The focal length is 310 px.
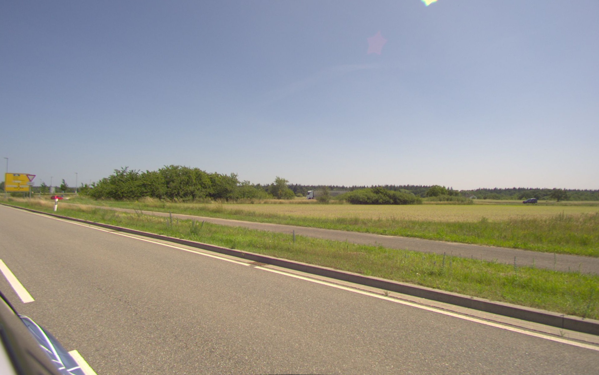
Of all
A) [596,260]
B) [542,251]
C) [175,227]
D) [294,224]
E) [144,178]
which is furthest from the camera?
[144,178]

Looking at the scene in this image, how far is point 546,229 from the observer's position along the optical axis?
11992 millimetres

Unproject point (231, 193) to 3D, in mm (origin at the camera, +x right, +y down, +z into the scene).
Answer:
(-14930, 1556, 73679)

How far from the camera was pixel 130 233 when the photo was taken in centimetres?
1216

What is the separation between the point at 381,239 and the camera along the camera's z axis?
10662 millimetres

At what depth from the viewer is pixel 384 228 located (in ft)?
43.5

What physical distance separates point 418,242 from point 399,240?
23.5 inches

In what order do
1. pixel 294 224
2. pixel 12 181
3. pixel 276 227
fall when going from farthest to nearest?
1. pixel 12 181
2. pixel 294 224
3. pixel 276 227

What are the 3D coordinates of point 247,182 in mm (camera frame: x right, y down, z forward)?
(-12080, -972, 78968)

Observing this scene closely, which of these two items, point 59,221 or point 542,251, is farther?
point 59,221

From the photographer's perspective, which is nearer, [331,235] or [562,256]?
[562,256]

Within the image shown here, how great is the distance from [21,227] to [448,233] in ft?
59.0

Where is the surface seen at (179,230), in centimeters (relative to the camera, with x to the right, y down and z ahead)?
(-451, 168, 1215)

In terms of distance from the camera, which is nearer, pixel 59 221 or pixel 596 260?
pixel 596 260

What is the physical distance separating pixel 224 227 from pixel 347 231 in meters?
5.46

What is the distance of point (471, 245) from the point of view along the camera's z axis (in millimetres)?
9380

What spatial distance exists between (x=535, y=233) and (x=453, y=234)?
8.34 ft

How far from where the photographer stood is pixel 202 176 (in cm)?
7301

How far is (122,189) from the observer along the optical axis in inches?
2521

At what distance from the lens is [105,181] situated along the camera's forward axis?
211 feet

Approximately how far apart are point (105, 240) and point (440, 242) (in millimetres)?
10847

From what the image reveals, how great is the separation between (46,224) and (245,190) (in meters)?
59.7

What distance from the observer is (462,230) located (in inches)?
470
